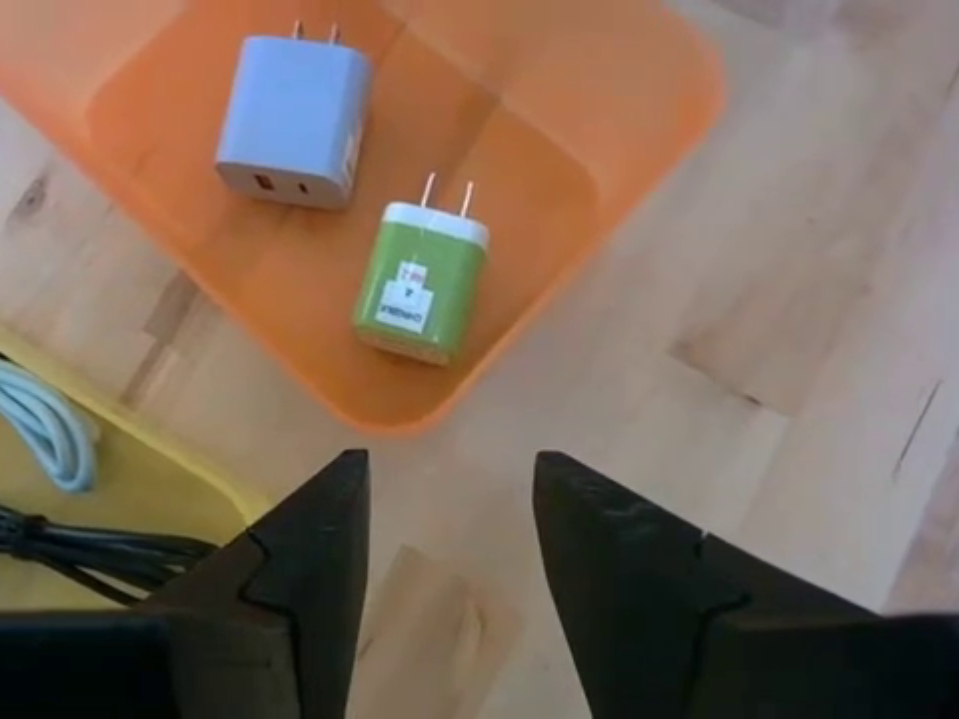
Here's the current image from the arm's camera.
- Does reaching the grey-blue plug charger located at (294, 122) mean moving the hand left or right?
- left
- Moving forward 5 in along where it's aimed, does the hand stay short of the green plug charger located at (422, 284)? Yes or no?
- no
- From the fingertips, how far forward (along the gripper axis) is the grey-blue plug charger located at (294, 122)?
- about 4.4 in
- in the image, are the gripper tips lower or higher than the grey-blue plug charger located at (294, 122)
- lower
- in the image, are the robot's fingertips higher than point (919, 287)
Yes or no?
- no
